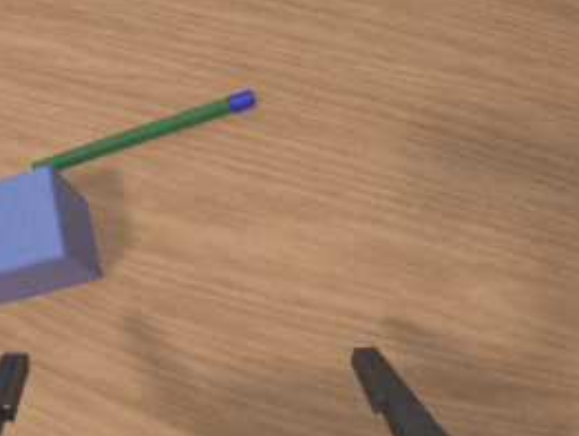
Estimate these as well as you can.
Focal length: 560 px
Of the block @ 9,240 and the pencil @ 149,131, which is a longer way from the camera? pencil
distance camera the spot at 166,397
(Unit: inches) 8.0
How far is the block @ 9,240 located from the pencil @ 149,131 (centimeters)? 7.8
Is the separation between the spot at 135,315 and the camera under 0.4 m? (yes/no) Yes
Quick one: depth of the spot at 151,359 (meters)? 0.208
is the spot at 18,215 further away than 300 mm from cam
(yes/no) No
